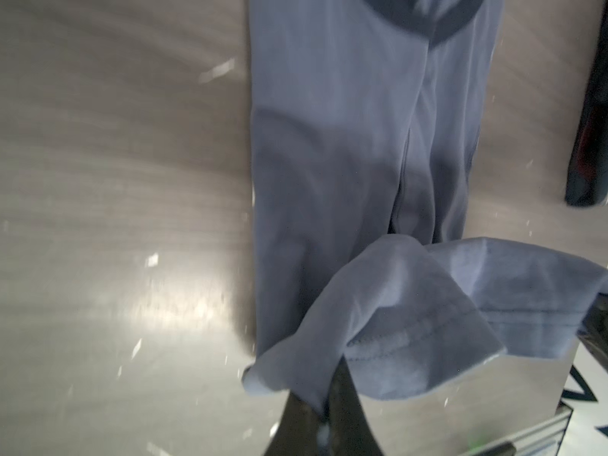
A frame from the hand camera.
nearer the camera, point (x=545, y=177) or point (x=291, y=135): Point (x=291, y=135)
lens-to-cloth at (x=340, y=138) distance: 18.5 cm
